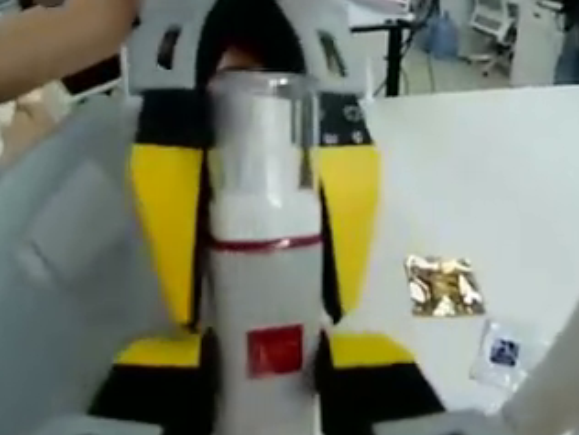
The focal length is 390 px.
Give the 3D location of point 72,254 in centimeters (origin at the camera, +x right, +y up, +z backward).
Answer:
(-13.6, -2.8, -21.6)

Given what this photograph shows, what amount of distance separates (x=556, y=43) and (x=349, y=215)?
3031mm

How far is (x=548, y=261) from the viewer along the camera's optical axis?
31.6 centimetres

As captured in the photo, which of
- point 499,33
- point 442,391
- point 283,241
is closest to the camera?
point 283,241

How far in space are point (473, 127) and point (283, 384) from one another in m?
0.561

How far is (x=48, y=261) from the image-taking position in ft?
0.638

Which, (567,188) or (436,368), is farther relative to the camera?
(567,188)

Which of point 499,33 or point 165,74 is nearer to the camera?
point 165,74

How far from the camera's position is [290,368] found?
0.094m

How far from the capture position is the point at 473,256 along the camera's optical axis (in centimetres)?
33.3

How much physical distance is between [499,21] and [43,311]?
137.47 inches

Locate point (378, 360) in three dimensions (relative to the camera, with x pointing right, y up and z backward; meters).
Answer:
(0.022, -0.036, -0.089)

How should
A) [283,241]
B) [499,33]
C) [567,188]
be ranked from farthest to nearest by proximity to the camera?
1. [499,33]
2. [567,188]
3. [283,241]

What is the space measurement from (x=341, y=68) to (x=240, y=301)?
0.273 feet

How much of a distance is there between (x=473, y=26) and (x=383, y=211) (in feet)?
10.852

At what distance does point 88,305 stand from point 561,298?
0.375m

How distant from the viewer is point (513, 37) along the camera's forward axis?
2556 millimetres

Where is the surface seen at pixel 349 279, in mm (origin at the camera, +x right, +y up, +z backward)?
(16, -17, -101)

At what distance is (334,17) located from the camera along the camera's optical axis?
0.442 ft

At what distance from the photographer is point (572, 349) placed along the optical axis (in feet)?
0.439

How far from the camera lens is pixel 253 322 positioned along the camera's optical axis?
90mm

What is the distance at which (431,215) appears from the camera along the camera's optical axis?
1.253 ft

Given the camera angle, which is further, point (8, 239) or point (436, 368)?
point (436, 368)
